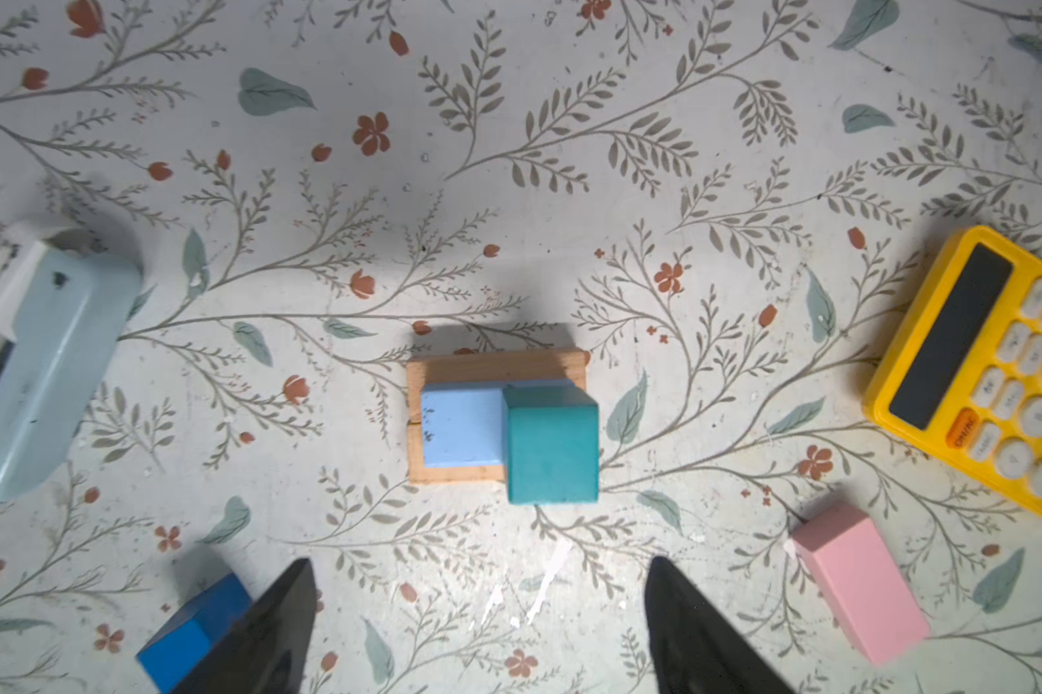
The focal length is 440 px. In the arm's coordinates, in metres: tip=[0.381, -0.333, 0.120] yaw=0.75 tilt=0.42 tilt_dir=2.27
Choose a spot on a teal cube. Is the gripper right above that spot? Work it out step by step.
Teal cube: pixel (550, 415)
Spot straight below the gripper: (470, 461)
Error right in the picture ≈ 0.025 m
Error up in the picture ≈ 0.024 m
Picture right, in the arm's axes = (cos(yaw), sin(yaw)) = (cos(0.75), sin(0.75)) = (0.732, 0.682)
Picture up, in the arm's axes = (-sin(yaw), cos(yaw)) = (-0.682, 0.732)
Move = error right * picture right + error up * picture up = 0.025 * (0.732, 0.682) + 0.024 * (-0.682, 0.732) = (0.002, 0.035) m
Goal = tip + move = (0.381, -0.333) + (0.002, 0.035) = (0.383, -0.298) m
Length of the move = sqrt(0.002^2 + 0.035^2) = 0.035 m
Lined up (within 0.02 m)? 0.035 >= 0.02, so no
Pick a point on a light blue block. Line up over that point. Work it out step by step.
Light blue block: pixel (463, 409)
Spot straight below the gripper: (470, 461)
Error right in the picture ≈ -0.004 m
Error up in the picture ≈ 0.020 m
Picture right, in the arm's axes = (cos(yaw), sin(yaw)) = (cos(0.75), sin(0.75)) = (0.732, 0.682)
Picture up, in the arm's axes = (-sin(yaw), cos(yaw)) = (-0.682, 0.732)
Move = error right * picture right + error up * picture up = -0.004 * (0.732, 0.682) + 0.020 * (-0.682, 0.732) = (-0.017, 0.012) m
Goal = tip + move = (0.381, -0.333) + (-0.017, 0.012) = (0.364, -0.321) m
Length of the move = sqrt((-0.017)^2 + 0.012^2) = 0.021 m
Lined up to begin with (within 0.02 m)? 0.021 >= 0.02, so no
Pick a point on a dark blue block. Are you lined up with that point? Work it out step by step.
Dark blue block: pixel (201, 621)
Spot straight below the gripper: (470, 461)
Error right in the picture ≈ -0.109 m
Error up in the picture ≈ -0.061 m
Picture right, in the arm's axes = (cos(yaw), sin(yaw)) = (cos(0.75), sin(0.75)) = (0.732, 0.682)
Picture up, in the arm's axes = (-sin(yaw), cos(yaw)) = (-0.682, 0.732)
Move = error right * picture right + error up * picture up = -0.109 * (0.732, 0.682) + (-0.061) * (-0.682, 0.732) = (-0.038, -0.119) m
Goal = tip + move = (0.381, -0.333) + (-0.038, -0.119) = (0.343, -0.452) m
Length of the move = sqrt((-0.038)^2 + (-0.119)^2) = 0.125 m
Lined up (within 0.02 m)? 0.125 >= 0.02, so no
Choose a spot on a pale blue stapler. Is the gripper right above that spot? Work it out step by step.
Pale blue stapler: pixel (1, 387)
Spot straight below the gripper: (470, 461)
Error right in the picture ≈ -0.179 m
Error up in the picture ≈ 0.030 m
Picture right, in the arm's axes = (cos(yaw), sin(yaw)) = (cos(0.75), sin(0.75)) = (0.732, 0.682)
Picture up, in the arm's axes = (-sin(yaw), cos(yaw)) = (-0.682, 0.732)
Move = error right * picture right + error up * picture up = -0.179 * (0.732, 0.682) + 0.030 * (-0.682, 0.732) = (-0.151, -0.100) m
Goal = tip + move = (0.381, -0.333) + (-0.151, -0.100) = (0.230, -0.433) m
Length of the move = sqrt((-0.151)^2 + (-0.100)^2) = 0.181 m
Lined up (within 0.02 m)? 0.181 >= 0.02, so no
